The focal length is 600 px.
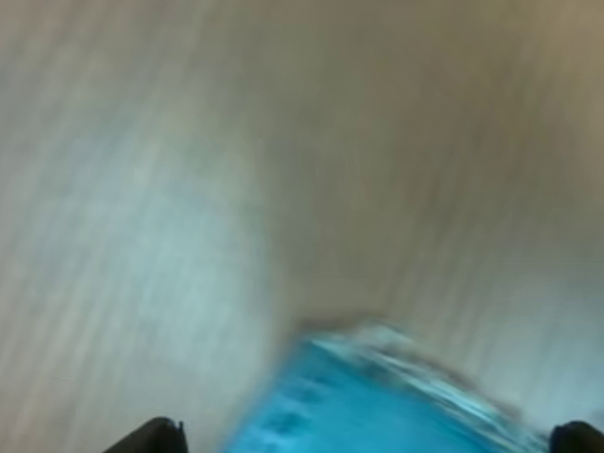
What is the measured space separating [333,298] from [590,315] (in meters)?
0.100

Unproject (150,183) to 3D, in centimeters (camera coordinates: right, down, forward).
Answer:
(-5.4, -1.5, 22.5)

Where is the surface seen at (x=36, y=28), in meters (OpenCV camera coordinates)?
(-0.093, -0.070, 0.223)

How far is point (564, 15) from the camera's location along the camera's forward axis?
216mm

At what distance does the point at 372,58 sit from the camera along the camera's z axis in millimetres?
220

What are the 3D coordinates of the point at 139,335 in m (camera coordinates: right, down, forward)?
(-0.059, 0.040, 0.228)

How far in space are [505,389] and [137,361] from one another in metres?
0.140

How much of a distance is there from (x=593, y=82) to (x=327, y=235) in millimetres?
117

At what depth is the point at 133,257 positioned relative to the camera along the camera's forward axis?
0.743 feet

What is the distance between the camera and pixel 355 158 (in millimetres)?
222

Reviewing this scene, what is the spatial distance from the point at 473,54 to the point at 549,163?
1.98 inches

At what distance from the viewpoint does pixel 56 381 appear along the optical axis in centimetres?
23.0

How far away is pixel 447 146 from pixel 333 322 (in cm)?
7.9

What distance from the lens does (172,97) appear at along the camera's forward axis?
0.223 meters

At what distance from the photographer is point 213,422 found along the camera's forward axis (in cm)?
22.9

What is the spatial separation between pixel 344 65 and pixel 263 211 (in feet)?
0.201

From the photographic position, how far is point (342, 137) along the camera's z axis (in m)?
0.222

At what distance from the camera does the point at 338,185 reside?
0.223 m
